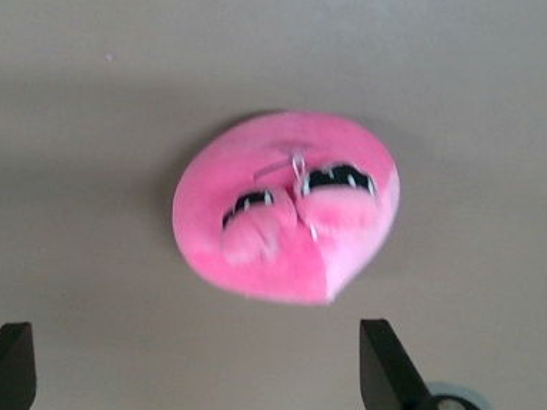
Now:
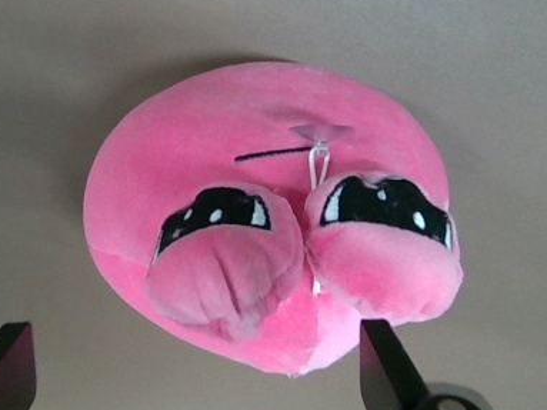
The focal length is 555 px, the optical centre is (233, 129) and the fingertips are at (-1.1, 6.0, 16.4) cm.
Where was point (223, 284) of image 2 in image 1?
[256, 233]
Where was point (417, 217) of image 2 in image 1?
[350, 179]
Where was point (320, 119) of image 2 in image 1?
[296, 142]
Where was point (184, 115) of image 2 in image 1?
[220, 159]
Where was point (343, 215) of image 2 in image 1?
[311, 187]
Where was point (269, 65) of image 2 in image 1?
[263, 116]
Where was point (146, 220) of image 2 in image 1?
[213, 224]
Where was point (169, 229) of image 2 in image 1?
[225, 221]
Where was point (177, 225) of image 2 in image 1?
[229, 216]
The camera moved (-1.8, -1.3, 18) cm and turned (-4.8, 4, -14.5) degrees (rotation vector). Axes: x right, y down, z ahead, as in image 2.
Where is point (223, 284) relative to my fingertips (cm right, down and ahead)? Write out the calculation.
Same point in image 1: (256, 233)
Lens distortion: small
With the camera's turn undone = (256, 233) rotated by (4.8, -4, 14.5) degrees = (197, 184)
Disparity in y = 184 - 284 = -100 px
Pixels from centre = 184 - 129 = 55 px
Depth = (focal length * move down - pixels from centre * move ahead) / disparity = (555 * (-1.3) - 55 * 18) / (-100) = (-721.5 - 990) / (-100) = -1711.5 / (-100) = 17.1 cm
Right of the camera = (x - centre x) * depth / focal length = (223 - 233) * 17.1 / 555 = -0.3 cm
Down from the camera = (y - centre y) * depth / focal length = (284 - 129) * 17.1 / 555 = 4.8 cm
Offset = (right, down, depth) - fingertips = (-0.3, 4.8, 17.1) - (-1.1, 6.0, 16.4) = (0.8, -1.2, 0.7) cm
Would the fingertips close on that exact spot? maybe
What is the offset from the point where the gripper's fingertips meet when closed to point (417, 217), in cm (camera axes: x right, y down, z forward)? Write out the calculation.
Same point in image 1: (350, 179)
Lens distortion: small
With the camera's turn undone = (350, 179) rotated by (4.8, -4, 14.5) degrees = (300, 155)
Disparity in x = 300 - 417 = -117 px
Pixels from centre = 300 - 233 = 67 px
Depth = (focal length * move right - pixels from centre * move ahead) / disparity = (555 * (-1.8) - 67 * 18) / (-117) = (-999 - 1206) / (-117) = -2205 / (-117) = 18.8 cm
Right of the camera = (x - centre x) * depth / focal length = (417 - 233) * 18.8 / 555 = 6.2 cm
Down from the camera = (y - centre y) * depth / focal length = (217 - 129) * 18.8 / 555 = 3.0 cm
Offset = (right, down, depth) - fingertips = (6.2, 3.0, 18.8) - (-1.1, 6.0, 16.4) = (7.3, -3.0, 2.4) cm
Would the fingertips close on that exact spot? no
